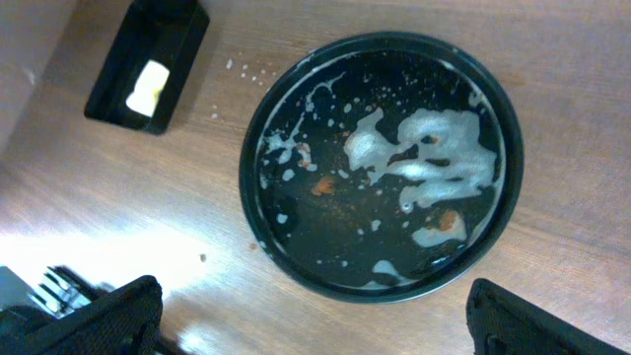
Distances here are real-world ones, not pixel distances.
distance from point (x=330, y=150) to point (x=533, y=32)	29.7 centimeters
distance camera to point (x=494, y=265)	34.9 centimeters
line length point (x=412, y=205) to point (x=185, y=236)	34.6 centimeters
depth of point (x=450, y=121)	40.2 centimeters
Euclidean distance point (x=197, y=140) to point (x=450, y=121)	39.7 centimeters
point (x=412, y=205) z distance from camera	39.3 centimeters
